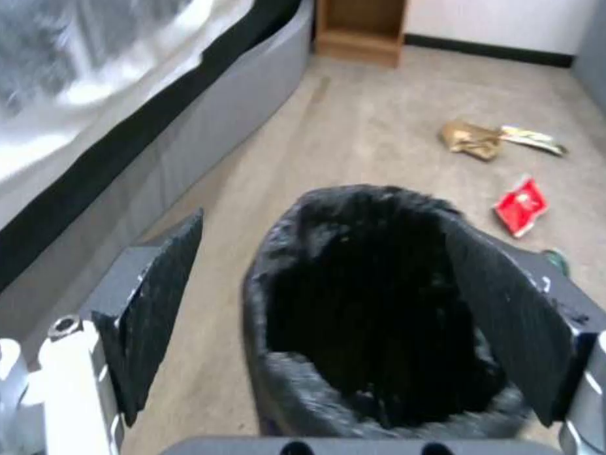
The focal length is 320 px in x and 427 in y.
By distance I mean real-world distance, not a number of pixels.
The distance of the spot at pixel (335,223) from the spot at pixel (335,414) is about 20.5 cm.
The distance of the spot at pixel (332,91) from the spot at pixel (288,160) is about 44.6 cm.
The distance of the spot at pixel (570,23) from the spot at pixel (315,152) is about 142.8 cm.
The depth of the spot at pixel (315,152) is 97.9 cm.
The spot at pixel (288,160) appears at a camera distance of 93.9 cm.
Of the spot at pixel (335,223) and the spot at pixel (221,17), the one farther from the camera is the spot at pixel (221,17).
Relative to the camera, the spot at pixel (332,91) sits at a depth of 126.9 cm.
